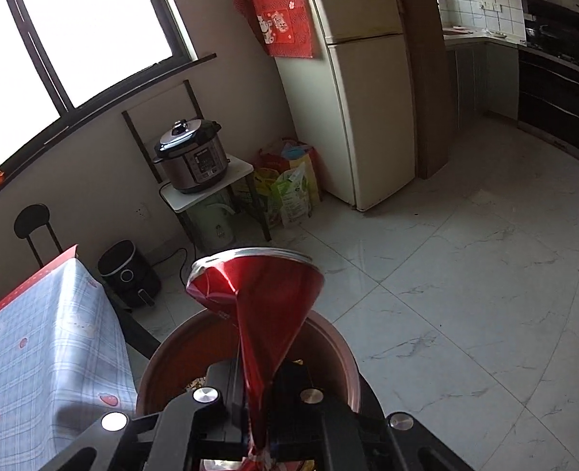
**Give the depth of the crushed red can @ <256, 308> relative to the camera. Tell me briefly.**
From where the picture was taken, the crushed red can @ <256, 308> is about 8.0 cm away.

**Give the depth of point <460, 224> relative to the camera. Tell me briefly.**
From where the picture was taken, point <460, 224> is about 131.9 cm away.

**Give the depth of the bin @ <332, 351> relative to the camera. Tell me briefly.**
From where the picture was taken, the bin @ <332, 351> is about 30.4 cm away.

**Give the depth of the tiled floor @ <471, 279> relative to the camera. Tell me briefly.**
From where the picture was taken, the tiled floor @ <471, 279> is about 107.7 cm away.

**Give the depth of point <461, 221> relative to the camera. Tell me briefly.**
From where the picture was taken, point <461, 221> is about 132.9 cm away.

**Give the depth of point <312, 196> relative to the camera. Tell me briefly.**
From where the picture was taken, point <312, 196> is about 160.3 cm away.

